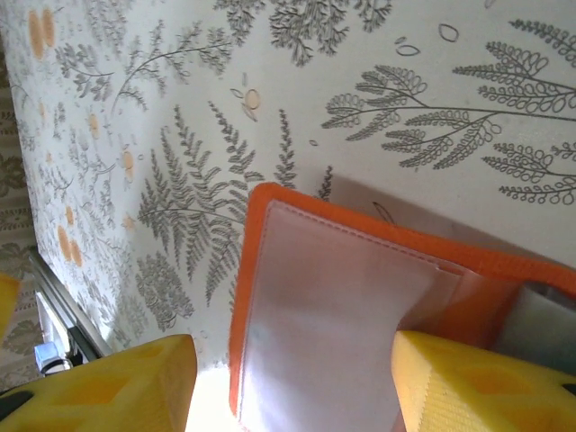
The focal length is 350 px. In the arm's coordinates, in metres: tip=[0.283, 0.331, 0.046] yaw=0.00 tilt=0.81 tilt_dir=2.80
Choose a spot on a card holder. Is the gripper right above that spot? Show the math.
Card holder: pixel (333, 333)
Where the gripper would land: (327, 330)
Offset right in the image ≈ 0.001 m
Offset up in the image ≈ -0.001 m
Image right, in the arm's axes = (cos(yaw), sin(yaw)) = (cos(0.00), sin(0.00)) = (1.000, 0.000)
Image up, in the arm's axes = (-sin(yaw), cos(yaw)) = (0.000, 1.000)
Move = offset right * image right + offset up * image up = 0.001 * (1.000, 0.000) + (-0.001) * (0.000, 1.000) = (0.001, -0.001) m
Target = tip + move = (0.283, 0.331) + (0.001, -0.001) = (0.284, 0.330) m
Distance to move = sqrt(0.001^2 + (-0.001)^2) = 0.001 m
Lined up (within 0.02 m)? 0.001 < 0.02, so yes
